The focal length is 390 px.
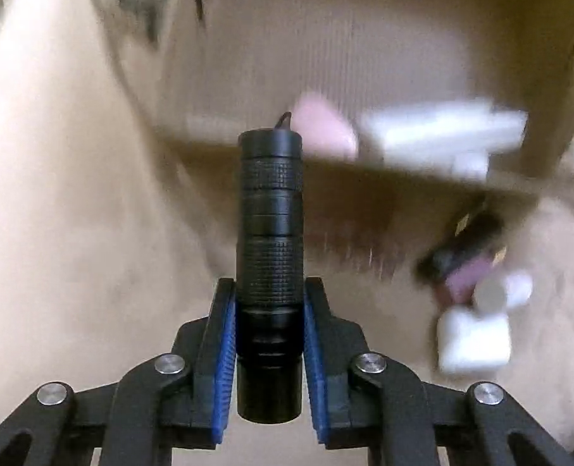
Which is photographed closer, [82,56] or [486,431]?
[486,431]

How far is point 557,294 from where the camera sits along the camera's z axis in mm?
264

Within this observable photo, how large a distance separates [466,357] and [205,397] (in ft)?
0.669

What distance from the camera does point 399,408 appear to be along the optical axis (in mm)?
67

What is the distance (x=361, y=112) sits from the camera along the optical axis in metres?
0.265

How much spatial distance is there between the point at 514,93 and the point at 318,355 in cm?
31.8

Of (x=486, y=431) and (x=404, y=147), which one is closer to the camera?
(x=486, y=431)

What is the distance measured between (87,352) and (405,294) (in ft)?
0.641

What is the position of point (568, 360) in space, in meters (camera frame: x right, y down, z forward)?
(0.234, 0.113, 0.251)

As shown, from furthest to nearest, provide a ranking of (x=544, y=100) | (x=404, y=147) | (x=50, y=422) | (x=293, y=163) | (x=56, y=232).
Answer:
(x=544, y=100)
(x=404, y=147)
(x=56, y=232)
(x=293, y=163)
(x=50, y=422)

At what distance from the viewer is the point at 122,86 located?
0.240m

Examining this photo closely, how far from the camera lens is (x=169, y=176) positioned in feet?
0.755

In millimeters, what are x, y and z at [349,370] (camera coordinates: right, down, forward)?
(14, 30, 81)

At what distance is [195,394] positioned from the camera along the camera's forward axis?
7.4 cm

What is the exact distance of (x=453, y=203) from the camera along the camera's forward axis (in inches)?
10.51

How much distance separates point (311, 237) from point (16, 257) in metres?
0.186

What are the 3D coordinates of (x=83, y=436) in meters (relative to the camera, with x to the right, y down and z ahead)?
(-0.040, 0.043, 0.064)

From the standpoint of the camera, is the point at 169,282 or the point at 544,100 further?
the point at 544,100

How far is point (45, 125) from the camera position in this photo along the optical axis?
0.225 metres

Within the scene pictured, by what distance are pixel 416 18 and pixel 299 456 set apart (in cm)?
32.8

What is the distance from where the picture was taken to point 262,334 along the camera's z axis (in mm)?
107

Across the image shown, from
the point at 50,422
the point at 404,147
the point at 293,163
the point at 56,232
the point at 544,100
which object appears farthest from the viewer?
the point at 544,100

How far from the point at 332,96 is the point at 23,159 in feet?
0.728
